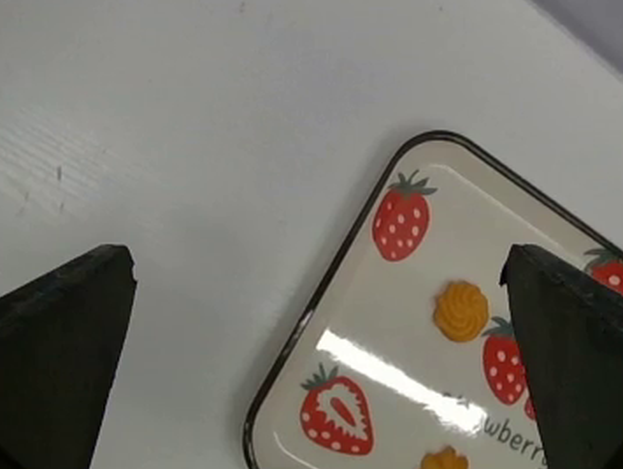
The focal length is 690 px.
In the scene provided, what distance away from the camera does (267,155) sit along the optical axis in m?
0.448

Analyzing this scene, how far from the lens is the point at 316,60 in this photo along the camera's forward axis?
45.6 centimetres

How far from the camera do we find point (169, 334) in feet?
1.423

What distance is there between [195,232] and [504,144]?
0.232m

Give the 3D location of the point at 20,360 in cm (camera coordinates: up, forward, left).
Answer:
(-1.8, 10.1, 4.1)

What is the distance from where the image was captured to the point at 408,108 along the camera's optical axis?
0.475 metres

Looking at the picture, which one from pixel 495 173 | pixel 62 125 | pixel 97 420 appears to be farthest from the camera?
pixel 495 173

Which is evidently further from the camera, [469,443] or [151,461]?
[469,443]

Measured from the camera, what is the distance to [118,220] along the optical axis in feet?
1.390

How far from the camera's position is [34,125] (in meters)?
0.409

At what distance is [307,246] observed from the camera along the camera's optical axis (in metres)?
0.457

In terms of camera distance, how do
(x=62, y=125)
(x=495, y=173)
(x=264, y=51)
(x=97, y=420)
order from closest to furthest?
1. (x=97, y=420)
2. (x=62, y=125)
3. (x=264, y=51)
4. (x=495, y=173)

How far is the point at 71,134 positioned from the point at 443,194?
0.812 feet

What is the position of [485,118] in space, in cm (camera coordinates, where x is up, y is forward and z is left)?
(8.5, 49.2, -12.7)

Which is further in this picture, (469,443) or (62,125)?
(469,443)

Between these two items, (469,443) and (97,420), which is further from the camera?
(469,443)

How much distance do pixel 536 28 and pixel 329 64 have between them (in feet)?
0.560

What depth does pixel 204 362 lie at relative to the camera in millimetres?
440

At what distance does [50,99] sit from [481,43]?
0.298m

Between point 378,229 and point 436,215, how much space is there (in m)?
0.045

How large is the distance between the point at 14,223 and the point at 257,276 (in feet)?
0.483

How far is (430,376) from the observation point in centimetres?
48.2

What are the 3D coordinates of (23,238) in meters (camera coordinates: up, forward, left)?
(-0.001, 0.409, 0.168)
